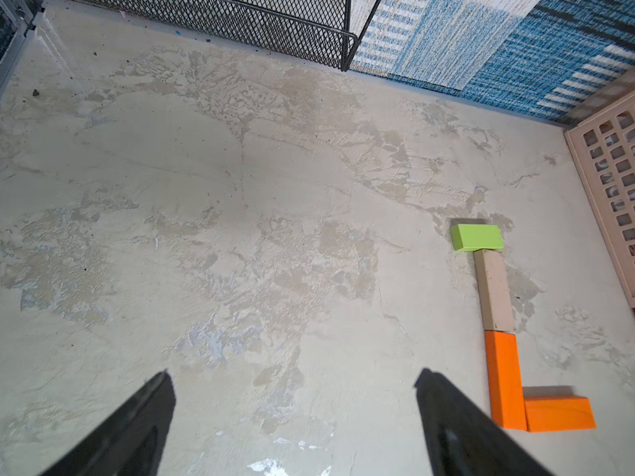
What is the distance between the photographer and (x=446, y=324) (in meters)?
0.32

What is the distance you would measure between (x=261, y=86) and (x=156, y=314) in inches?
11.05

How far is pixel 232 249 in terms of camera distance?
0.28 metres

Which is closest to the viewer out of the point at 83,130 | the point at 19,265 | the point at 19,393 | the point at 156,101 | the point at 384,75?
the point at 19,393

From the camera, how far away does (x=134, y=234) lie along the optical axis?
261mm

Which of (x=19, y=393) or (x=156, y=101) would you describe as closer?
(x=19, y=393)

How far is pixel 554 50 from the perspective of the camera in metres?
0.38

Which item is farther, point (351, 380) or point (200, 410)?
point (351, 380)

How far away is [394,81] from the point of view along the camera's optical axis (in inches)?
16.09

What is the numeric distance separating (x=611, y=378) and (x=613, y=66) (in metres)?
0.40

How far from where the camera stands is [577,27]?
35.7 cm

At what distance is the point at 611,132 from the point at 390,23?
364 mm

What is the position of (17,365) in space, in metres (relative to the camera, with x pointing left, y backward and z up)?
(0.244, -0.213, -0.098)

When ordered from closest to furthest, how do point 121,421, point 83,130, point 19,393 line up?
point 121,421, point 19,393, point 83,130

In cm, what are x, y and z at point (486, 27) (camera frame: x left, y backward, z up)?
(-21.5, -35.2, 25.3)

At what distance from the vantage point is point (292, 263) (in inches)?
11.52

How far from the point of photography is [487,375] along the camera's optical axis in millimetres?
316

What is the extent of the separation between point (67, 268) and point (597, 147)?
2.291 feet

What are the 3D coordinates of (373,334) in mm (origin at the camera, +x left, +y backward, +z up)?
(-59, -294, -96)

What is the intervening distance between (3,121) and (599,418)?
722 millimetres

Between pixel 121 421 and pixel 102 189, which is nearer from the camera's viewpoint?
pixel 121 421

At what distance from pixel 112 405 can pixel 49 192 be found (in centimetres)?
19.6

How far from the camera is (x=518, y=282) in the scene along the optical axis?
36.2cm
